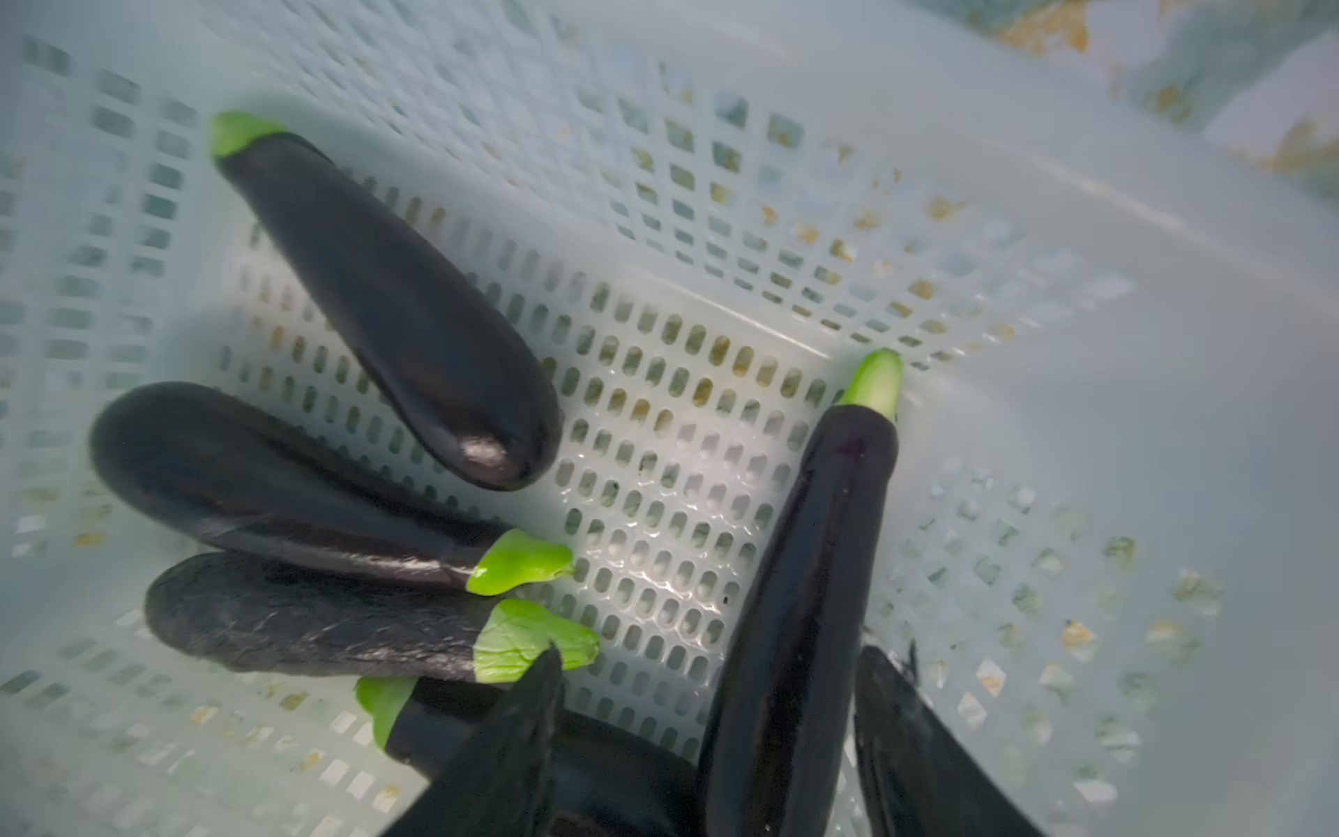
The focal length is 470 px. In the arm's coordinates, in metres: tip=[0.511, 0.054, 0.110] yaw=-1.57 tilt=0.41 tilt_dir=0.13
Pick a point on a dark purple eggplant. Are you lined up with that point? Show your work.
Dark purple eggplant: at (211, 466)
Spot straight below the gripper: (710, 534)
Gap right in the picture ≈ -0.158 m
Gap up in the picture ≈ 0.029 m
Picture right, in the arm's axes = (cos(yaw), sin(yaw)) = (cos(-1.57), sin(-1.57)) = (0.001, -1.000)
Picture up, in the arm's axes = (-sin(yaw), cos(yaw)) = (1.000, 0.001)
Move = gap right · picture right + gap up · picture up = -0.158 · (0.001, -1.000) + 0.029 · (1.000, 0.001) = (0.029, 0.158) m
Goal = tip + move = (0.511, 0.054) + (0.029, 0.158) = (0.540, 0.212) m
Distance to move = √(0.029² + 0.158²) = 0.161 m
Lined up (within 0.02 m)? 0.161 ≥ 0.02, so no
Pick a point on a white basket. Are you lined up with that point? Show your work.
White basket: at (941, 210)
Spot straight below the gripper: (710, 534)
Gap right in the picture ≈ 0.046 m
Gap up in the picture ≈ 0.087 m
Picture right, in the arm's axes = (cos(yaw), sin(yaw)) = (cos(-1.57), sin(-1.57)) = (0.001, -1.000)
Picture up, in the arm's axes = (-sin(yaw), cos(yaw)) = (1.000, 0.001)
Move = gap right · picture right + gap up · picture up = 0.046 · (0.001, -1.000) + 0.087 · (1.000, 0.001) = (0.087, -0.046) m
Goal = tip + move = (0.511, 0.054) + (0.087, -0.046) = (0.598, 0.008) m
Distance to move = √(0.087² + (-0.046)²) = 0.098 m
Lined up (within 0.02 m)? 0.098 ≥ 0.02, so no
